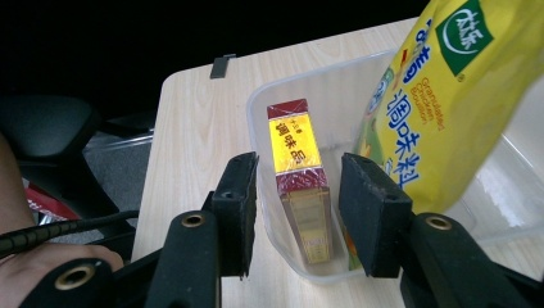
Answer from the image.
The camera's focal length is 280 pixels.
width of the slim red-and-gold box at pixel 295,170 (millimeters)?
22 mm wide.
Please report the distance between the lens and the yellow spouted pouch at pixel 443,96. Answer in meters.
I'd estimate 0.122 m.
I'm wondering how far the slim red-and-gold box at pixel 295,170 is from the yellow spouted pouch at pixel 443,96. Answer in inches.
I get 2.9 in.
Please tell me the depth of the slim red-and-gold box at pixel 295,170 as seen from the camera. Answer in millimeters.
About 132 mm.
